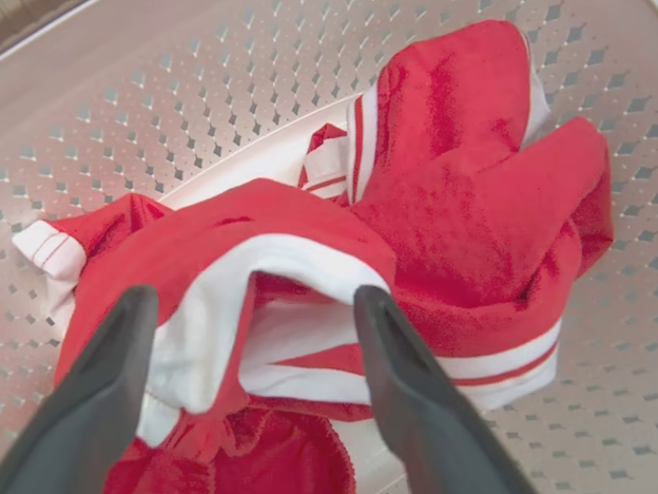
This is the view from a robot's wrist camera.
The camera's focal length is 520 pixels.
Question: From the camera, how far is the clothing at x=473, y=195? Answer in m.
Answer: ~0.176 meters.

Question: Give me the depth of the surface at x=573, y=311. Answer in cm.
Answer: ~26.6 centimeters.

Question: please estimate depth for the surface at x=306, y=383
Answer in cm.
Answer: ~15.9 centimeters.

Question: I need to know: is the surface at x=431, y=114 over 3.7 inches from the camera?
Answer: Yes.

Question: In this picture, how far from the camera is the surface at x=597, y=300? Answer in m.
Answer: ~0.254 meters.

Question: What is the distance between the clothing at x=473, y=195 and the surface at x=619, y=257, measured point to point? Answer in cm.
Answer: ~11.1 centimeters.

